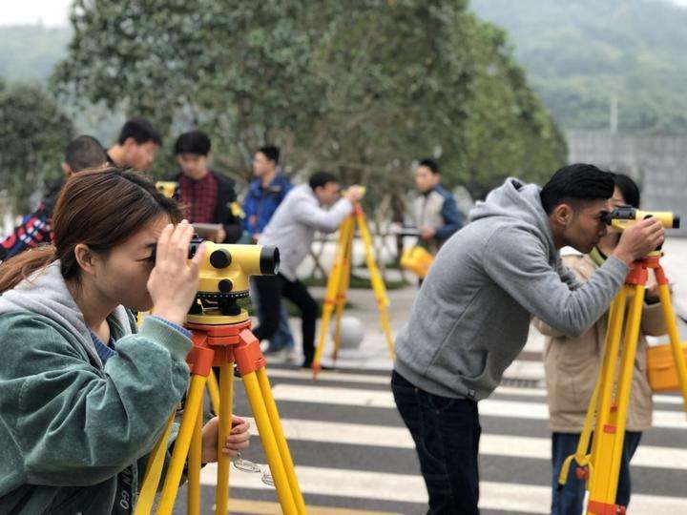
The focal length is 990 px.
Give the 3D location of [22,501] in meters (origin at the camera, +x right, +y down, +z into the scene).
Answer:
(-0.64, 0.48, 1.96)

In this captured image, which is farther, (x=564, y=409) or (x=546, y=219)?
(x=564, y=409)

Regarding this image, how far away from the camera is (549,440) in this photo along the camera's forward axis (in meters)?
6.57

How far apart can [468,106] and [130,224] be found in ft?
46.2

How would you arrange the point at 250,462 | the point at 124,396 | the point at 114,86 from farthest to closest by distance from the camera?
the point at 114,86 > the point at 250,462 > the point at 124,396

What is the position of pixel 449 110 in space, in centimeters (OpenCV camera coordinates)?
(145, -201, 1355)

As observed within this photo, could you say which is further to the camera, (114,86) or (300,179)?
(300,179)

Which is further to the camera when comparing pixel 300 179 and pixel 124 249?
pixel 300 179

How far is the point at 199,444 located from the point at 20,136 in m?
16.9

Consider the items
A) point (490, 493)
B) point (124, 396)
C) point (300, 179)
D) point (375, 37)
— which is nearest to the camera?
point (124, 396)

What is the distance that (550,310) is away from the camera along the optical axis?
10.2 ft

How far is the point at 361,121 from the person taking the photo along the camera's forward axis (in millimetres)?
13773

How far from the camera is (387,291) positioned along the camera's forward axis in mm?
15656

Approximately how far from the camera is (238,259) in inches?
82.0

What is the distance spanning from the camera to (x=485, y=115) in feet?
75.5

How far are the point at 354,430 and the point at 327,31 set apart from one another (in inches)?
280

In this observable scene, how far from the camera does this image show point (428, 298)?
3.42 meters

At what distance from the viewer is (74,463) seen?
186cm

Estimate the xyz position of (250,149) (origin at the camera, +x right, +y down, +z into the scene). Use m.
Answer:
(-1.14, -1.33, 12.14)

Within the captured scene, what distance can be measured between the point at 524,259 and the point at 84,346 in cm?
157

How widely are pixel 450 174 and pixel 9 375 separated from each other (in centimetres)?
1788

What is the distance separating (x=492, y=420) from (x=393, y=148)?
29.0ft

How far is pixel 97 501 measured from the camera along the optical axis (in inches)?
80.2
